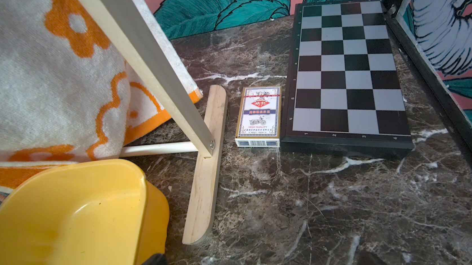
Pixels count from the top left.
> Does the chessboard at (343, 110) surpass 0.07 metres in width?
Yes
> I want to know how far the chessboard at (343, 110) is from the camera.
Approx. 234 millimetres
